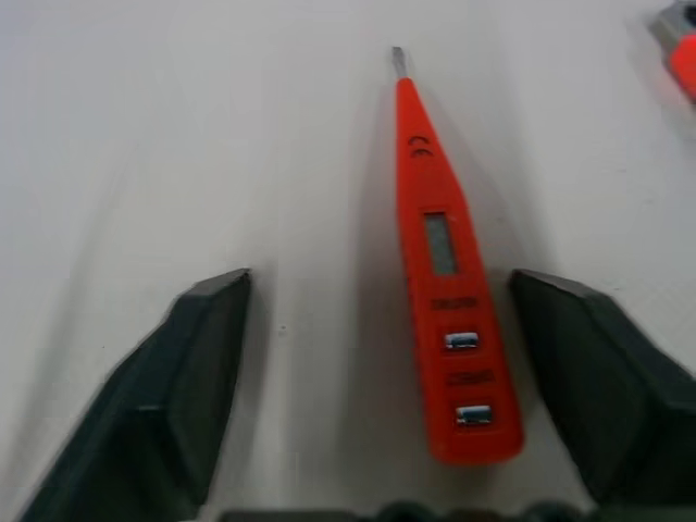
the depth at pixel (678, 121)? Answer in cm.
12.3cm
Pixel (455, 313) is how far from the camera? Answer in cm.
8.7cm
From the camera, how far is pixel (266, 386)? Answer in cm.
9.5cm
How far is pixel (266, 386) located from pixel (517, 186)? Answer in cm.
8.1cm
